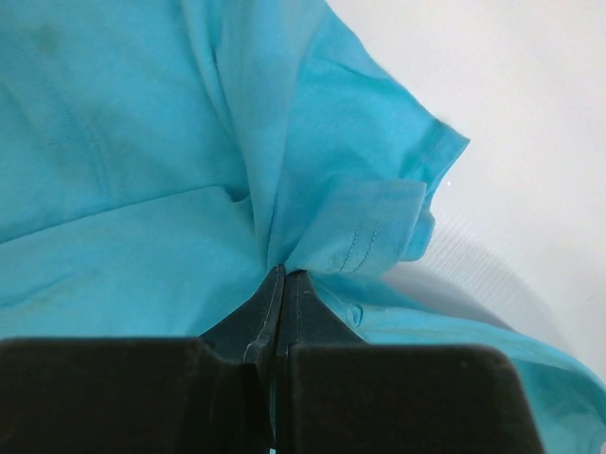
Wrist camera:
distance from camera to the spot at pixel x=223, y=41?
0.162m
Is it the case that the spot at pixel x=392, y=193 lies farther from the camera than the spot at pixel x=276, y=306? (Y/N)
Y
From the camera's viewpoint, is the spot at pixel x=233, y=196 closer in than the spot at pixel x=410, y=281? (Y/N)
Y
Give me the range from the camera to the spot at pixel x=252, y=218.
0.190m
